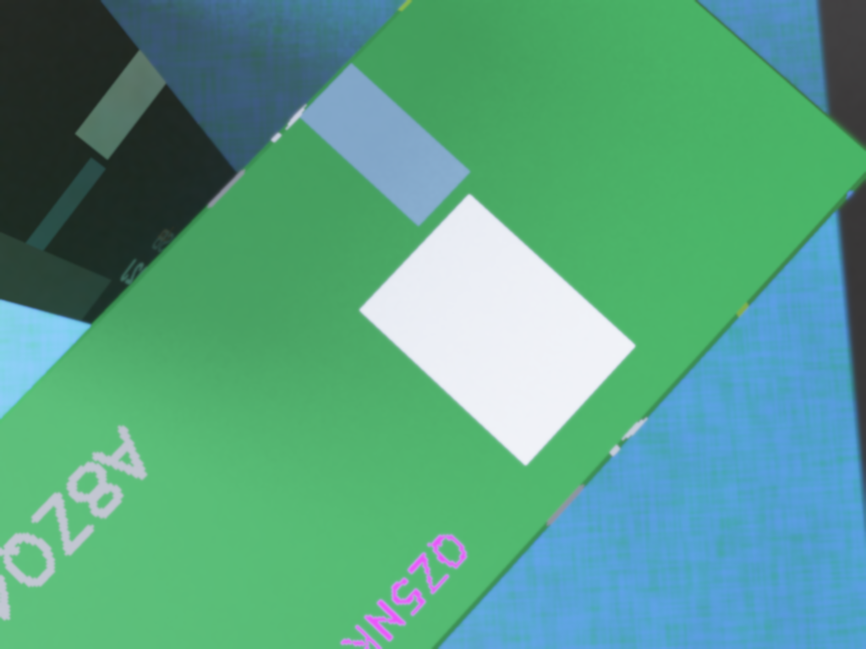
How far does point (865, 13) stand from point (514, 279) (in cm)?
119.7

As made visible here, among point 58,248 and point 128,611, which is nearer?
point 128,611

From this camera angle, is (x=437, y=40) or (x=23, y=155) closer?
(x=437, y=40)

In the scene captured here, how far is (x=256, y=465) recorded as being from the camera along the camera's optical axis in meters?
0.127

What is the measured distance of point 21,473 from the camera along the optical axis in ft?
0.415

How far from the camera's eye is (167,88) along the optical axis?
0.746ft

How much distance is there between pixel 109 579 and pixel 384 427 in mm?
40

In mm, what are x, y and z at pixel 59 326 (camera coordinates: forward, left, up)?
(345, 132, -1)

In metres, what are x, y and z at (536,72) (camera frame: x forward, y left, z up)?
(0.132, -0.014, 0.034)

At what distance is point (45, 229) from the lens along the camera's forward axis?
21.8 centimetres

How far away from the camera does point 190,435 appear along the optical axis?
12.7 centimetres

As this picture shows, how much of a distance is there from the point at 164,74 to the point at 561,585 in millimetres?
229

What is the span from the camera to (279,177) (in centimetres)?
13.0

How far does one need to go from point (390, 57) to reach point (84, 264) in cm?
14.5

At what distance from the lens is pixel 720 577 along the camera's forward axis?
13.27 inches

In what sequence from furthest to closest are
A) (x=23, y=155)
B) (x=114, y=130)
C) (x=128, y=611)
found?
(x=114, y=130), (x=23, y=155), (x=128, y=611)

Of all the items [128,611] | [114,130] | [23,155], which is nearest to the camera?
[128,611]

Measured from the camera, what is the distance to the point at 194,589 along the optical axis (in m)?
0.125

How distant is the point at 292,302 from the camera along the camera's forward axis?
12.9 cm

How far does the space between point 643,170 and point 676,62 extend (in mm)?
16

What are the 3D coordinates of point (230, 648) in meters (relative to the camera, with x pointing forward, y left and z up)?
(0.124, 0.026, -0.041)

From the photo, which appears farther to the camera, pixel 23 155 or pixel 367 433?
pixel 23 155

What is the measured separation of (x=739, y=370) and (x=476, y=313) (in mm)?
239
